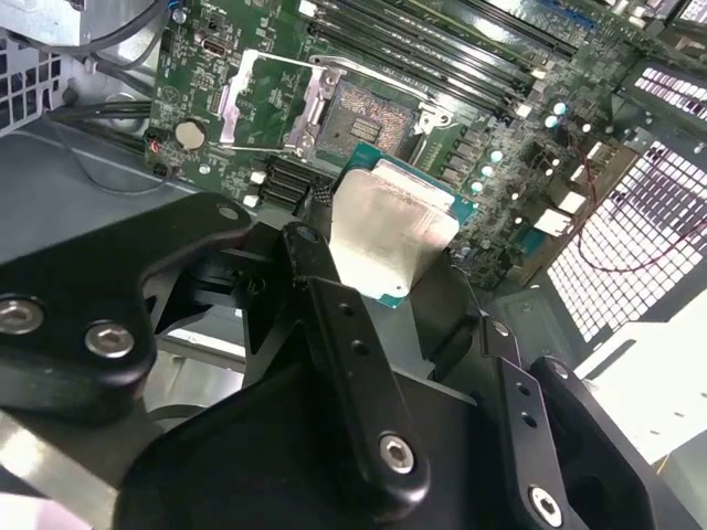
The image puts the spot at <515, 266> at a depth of 34.3 cm.
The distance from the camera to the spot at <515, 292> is 35.0 cm.
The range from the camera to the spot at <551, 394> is 10.7 cm.
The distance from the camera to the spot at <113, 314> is 6.4 cm.
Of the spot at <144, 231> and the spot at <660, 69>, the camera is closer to the spot at <144, 231>.
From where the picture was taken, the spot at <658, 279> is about 23.5 cm away.
